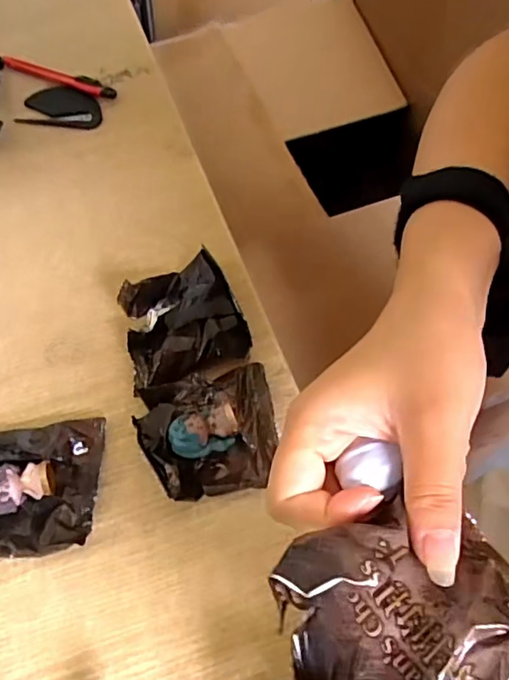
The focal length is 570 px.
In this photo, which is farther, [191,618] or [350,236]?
[350,236]

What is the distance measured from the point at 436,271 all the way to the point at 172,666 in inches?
9.21

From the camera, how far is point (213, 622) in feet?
0.981

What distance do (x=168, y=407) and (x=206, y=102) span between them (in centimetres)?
58.5

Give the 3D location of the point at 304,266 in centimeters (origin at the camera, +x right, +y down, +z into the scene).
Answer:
(4.3, -6.5, 51.0)

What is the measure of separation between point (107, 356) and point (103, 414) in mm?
41

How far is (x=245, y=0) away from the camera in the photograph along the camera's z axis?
48.45 inches

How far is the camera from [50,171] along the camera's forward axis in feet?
1.505

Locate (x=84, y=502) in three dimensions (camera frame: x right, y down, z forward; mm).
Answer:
(-100, 95, 324)

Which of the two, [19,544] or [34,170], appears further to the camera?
[34,170]

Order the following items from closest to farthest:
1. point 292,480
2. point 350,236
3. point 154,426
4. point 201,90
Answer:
point 292,480
point 154,426
point 350,236
point 201,90

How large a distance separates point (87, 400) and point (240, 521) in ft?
0.405

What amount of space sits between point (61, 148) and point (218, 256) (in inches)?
6.97

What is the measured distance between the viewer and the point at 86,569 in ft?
1.017

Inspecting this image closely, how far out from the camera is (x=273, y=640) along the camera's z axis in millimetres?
294

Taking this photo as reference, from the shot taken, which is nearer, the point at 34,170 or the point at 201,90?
the point at 34,170

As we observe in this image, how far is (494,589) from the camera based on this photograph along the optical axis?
188 millimetres

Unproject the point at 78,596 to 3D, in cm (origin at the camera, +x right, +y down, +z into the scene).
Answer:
(-9.7, 14.0, 30.3)

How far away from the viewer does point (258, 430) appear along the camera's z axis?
13.20 inches

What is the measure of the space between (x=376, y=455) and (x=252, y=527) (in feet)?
0.444

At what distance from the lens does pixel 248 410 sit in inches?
13.45

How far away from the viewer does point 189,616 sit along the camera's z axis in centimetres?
30.0

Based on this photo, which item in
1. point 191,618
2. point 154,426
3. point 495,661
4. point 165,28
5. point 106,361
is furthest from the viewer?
point 165,28
